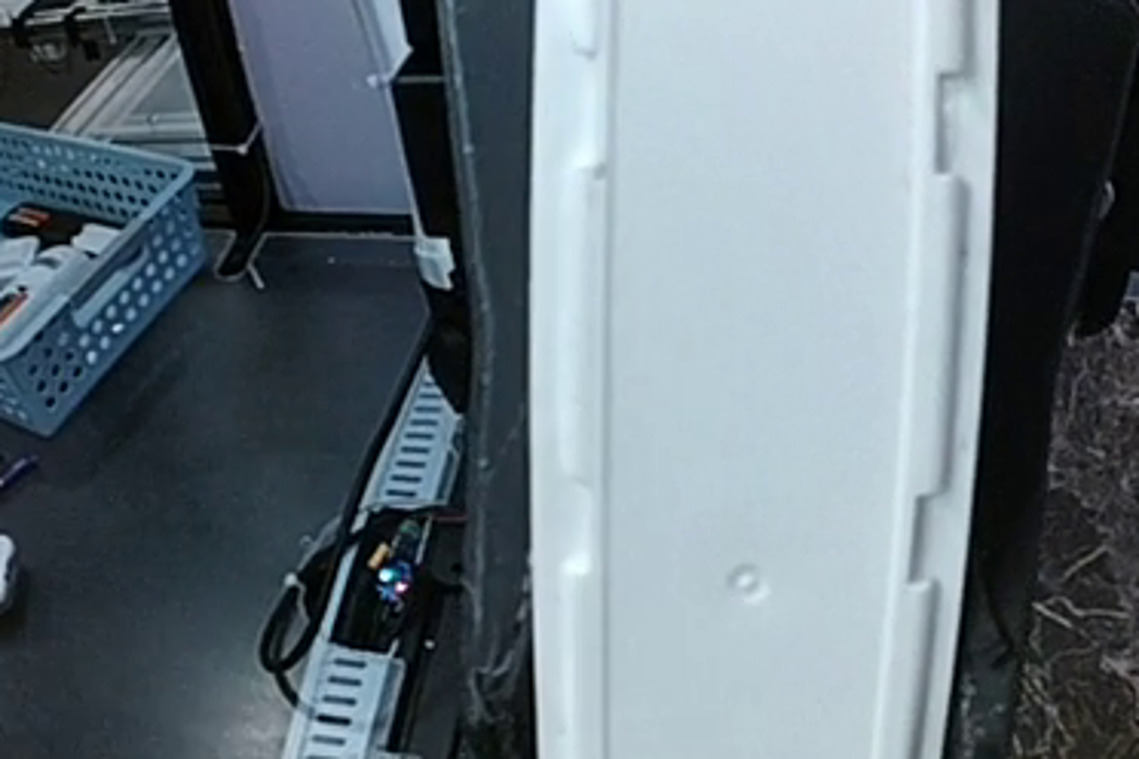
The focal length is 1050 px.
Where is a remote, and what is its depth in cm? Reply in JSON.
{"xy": [760, 283], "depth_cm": 6.5}
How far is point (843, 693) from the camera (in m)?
0.07
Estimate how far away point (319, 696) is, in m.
0.47
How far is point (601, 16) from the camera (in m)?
0.06
